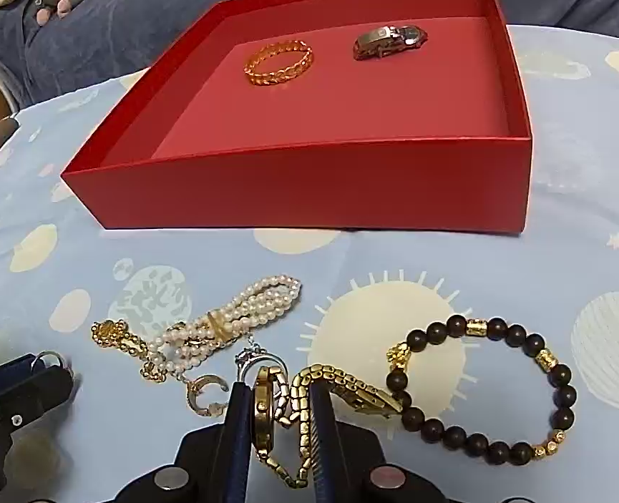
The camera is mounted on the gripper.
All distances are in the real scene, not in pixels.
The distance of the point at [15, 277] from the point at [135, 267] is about 11.3 cm.
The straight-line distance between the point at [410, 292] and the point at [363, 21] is 26.9 cm.
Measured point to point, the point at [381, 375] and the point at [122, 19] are 97.6 cm apart.
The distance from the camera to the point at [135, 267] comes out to 22.5 cm.
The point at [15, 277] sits 25.6 cm from the camera.
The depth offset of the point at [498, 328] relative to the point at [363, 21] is -18.9 cm.
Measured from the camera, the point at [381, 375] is 15.5 cm away.
